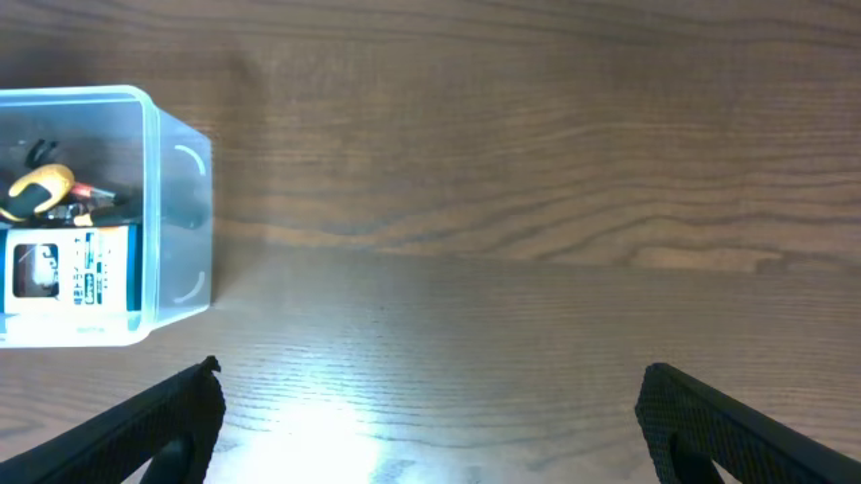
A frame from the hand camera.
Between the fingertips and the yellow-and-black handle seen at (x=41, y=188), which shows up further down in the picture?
the fingertips
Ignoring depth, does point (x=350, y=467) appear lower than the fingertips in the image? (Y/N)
Y
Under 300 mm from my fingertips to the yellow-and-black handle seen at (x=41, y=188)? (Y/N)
N
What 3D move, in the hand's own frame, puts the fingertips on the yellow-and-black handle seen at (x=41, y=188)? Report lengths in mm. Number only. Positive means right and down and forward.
-330, 42, 278
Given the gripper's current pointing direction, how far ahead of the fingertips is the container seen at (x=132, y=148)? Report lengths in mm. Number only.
331
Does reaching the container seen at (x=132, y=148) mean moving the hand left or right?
left
